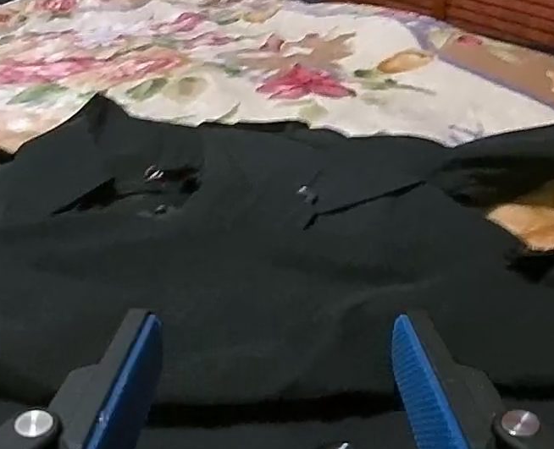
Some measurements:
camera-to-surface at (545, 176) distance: 416 millimetres
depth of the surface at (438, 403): 86 millimetres
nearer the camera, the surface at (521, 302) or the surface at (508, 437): the surface at (508, 437)
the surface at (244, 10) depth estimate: 1256 millimetres
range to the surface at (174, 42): 981 millimetres
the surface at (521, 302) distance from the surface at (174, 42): 891 millimetres
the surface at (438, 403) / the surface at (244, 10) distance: 1311 millimetres
